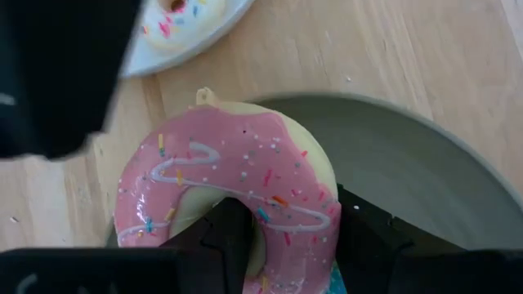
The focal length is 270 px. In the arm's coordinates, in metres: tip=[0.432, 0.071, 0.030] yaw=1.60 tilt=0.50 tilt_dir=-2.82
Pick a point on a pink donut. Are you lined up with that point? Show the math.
Pink donut: pixel (261, 167)
Where the gripper would land: (288, 193)
Gap right in the image ≈ -0.005 m
Gap up in the image ≈ 0.009 m
Image right, in the arm's axes = (cos(yaw), sin(yaw)) = (cos(1.60), sin(1.60)) = (-0.029, 1.000)
Image up, in the arm's axes = (-sin(yaw), cos(yaw)) = (-1.000, -0.029)
Move = gap right × image right + gap up × image up = -0.005 × (-0.029, 1.000) + 0.009 × (-1.000, -0.029) = (-0.009, -0.005) m
Target = tip + move = (0.432, 0.071) + (-0.009, -0.005) = (0.423, 0.066) m
Distance to move = √((-0.009)² + (-0.005)²) = 0.010 m
Lined up (within 0.02 m)? 0.010 < 0.02, so yes
